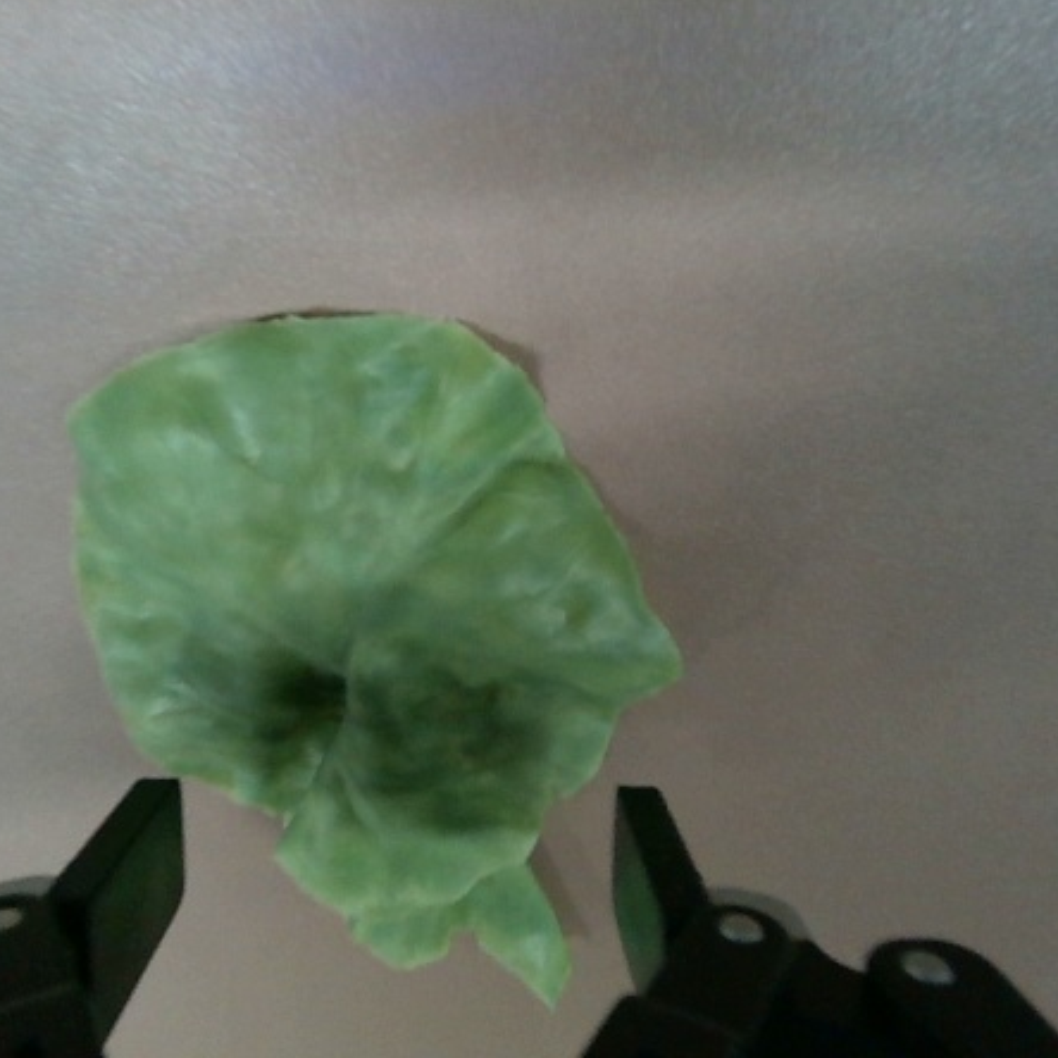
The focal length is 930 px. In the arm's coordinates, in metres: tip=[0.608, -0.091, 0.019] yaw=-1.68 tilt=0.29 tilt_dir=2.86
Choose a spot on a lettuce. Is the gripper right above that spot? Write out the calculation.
Lettuce: at (365, 611)
Going straight down, the gripper lands at: (401, 821)
Offset right in the image ≈ -0.005 m
Offset up in the image ≈ 0.041 m
Image right, in the arm's axes = (cos(yaw), sin(yaw)) = (cos(-1.68), sin(-1.68)) = (-0.109, -0.994)
Image up, in the arm's axes = (-sin(yaw), cos(yaw)) = (0.994, -0.109)
Move = offset right * image right + offset up * image up = -0.005 * (-0.109, -0.994) + 0.041 * (0.994, -0.109) = (0.041, 0.001) m
Goal = tip + move = (0.608, -0.091) + (0.041, 0.001) = (0.649, -0.090) m
Length of the move = sqrt(0.041^2 + 0.001^2) = 0.041 m
Lined up (within 0.02 m)? 0.041 >= 0.02, so no
